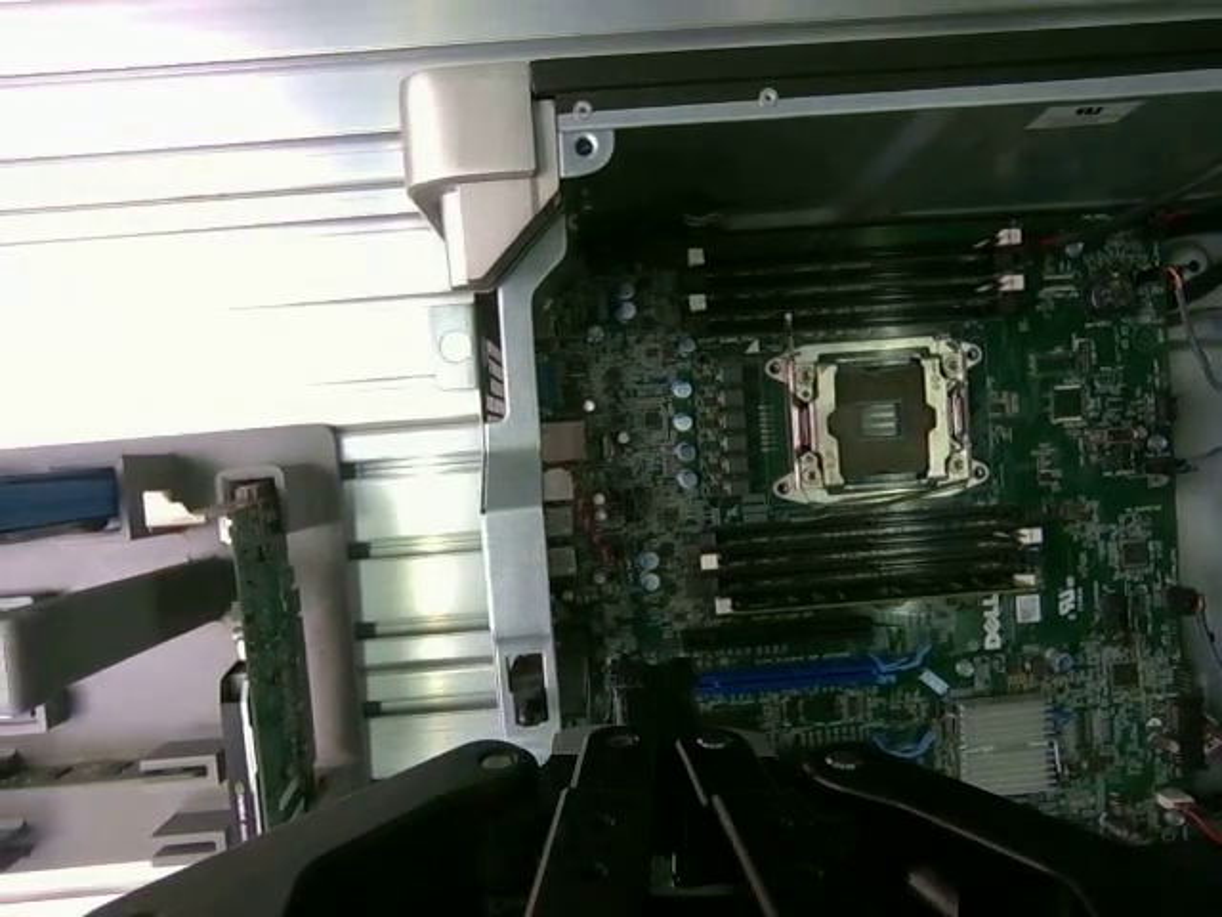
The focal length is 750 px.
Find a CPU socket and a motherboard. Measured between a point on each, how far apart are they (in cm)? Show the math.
CPU socket: pixel (875, 405), depth ≈ 34.9 cm
Motherboard: pixel (860, 467), depth ≈ 35.0 cm
Offset in the image plane ≈ 2.9 cm
Depth offset = 35.0 - 34.9 = 0.1 cm
Distance = √(offset in the image plane² + depth offset²) = √(2.9² + 0.1²) = 2.9 cm
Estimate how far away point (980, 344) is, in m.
0.352
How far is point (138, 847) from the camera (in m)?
0.365
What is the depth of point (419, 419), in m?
0.367
